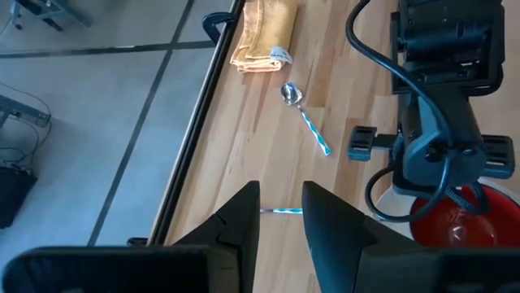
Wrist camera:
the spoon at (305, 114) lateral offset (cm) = 7 right
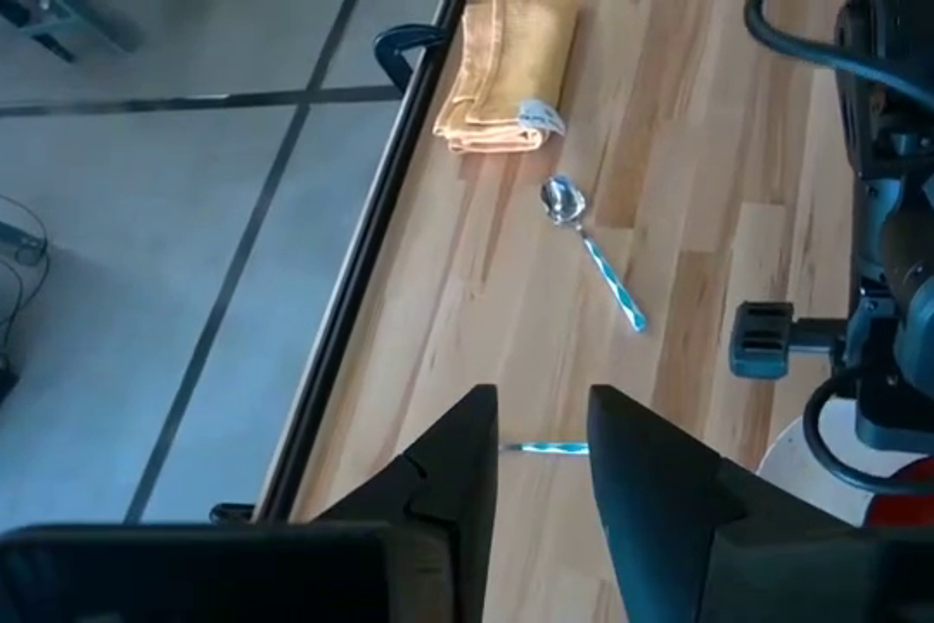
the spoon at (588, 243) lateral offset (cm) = 7 right
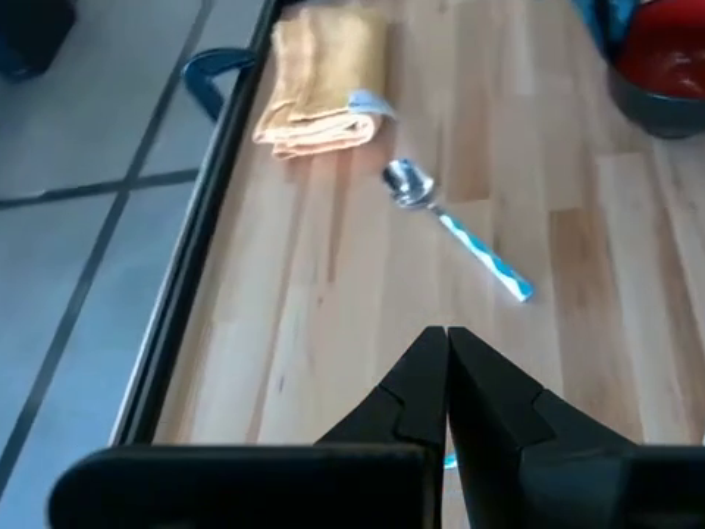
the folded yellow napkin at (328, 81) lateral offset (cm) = 10 left
